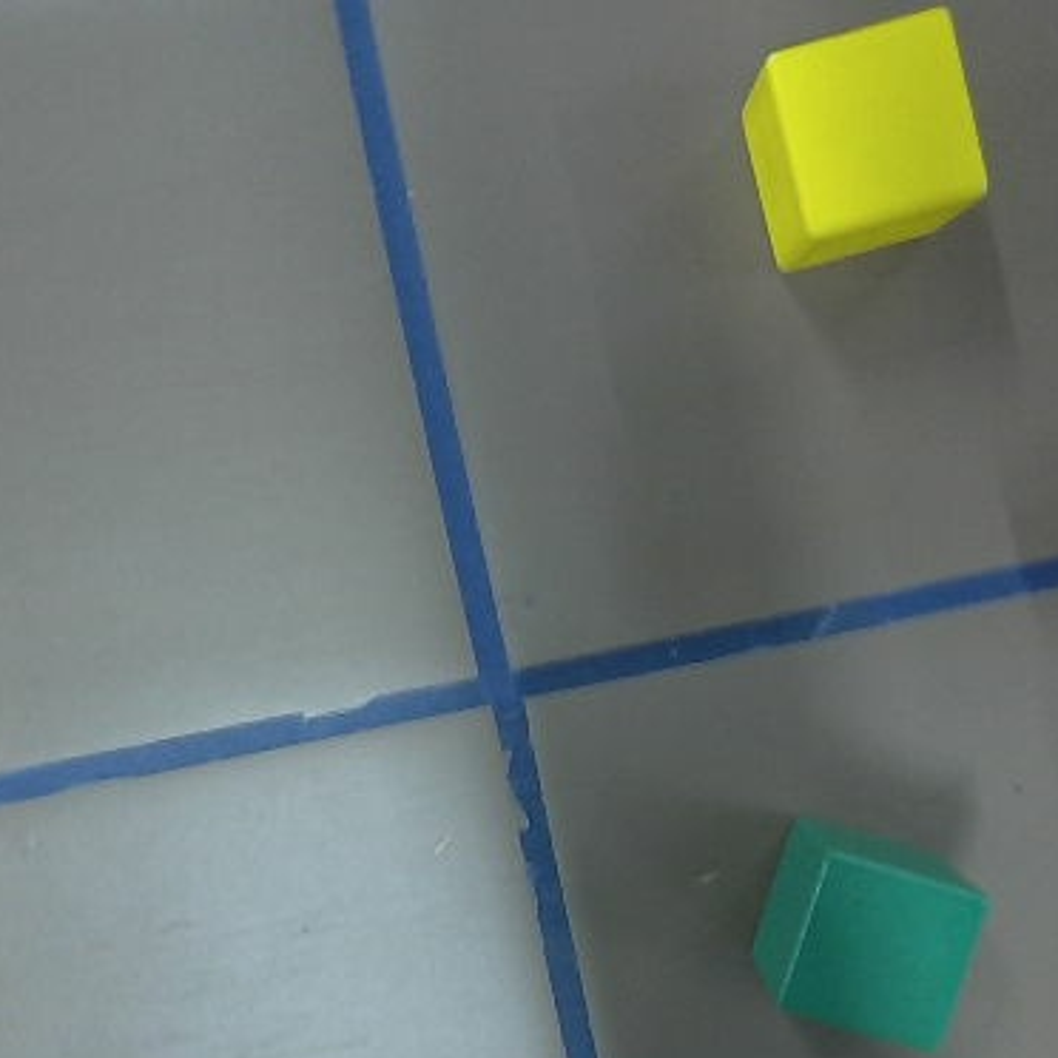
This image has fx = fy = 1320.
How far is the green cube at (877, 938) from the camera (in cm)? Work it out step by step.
Physical span ~ 6.0 cm
Edge pixels: (769, 903), (966, 967)
Span in the image = sqrt((966 - 769)**2 + (967 - 903)**2) = 207 px
Depth = focal length * physical span / span in the image = 1320 * 6.0 / 207 = 38.3 cm
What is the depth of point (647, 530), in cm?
40.8
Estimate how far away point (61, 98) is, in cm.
39.2
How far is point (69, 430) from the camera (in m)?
0.404
